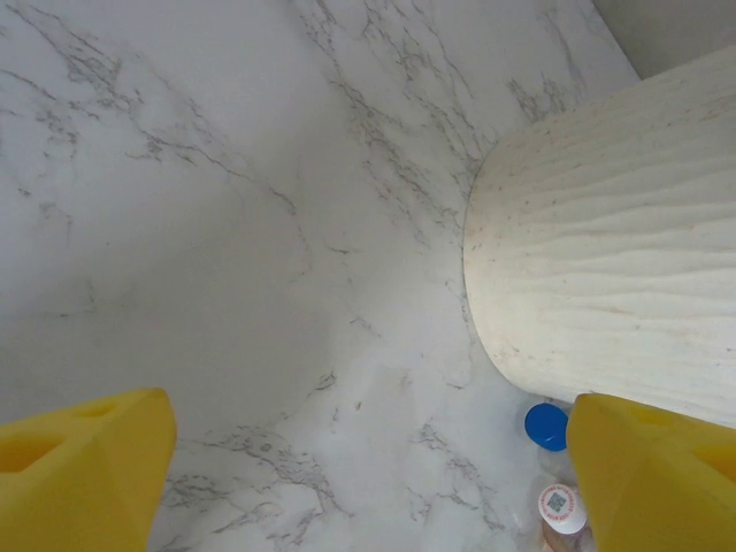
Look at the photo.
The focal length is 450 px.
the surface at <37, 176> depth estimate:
6 in
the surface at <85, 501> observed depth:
3 in
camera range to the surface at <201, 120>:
8 in
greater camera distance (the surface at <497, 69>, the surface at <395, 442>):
the surface at <497, 69>
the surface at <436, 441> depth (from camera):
11 in
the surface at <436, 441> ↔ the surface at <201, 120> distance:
9 in
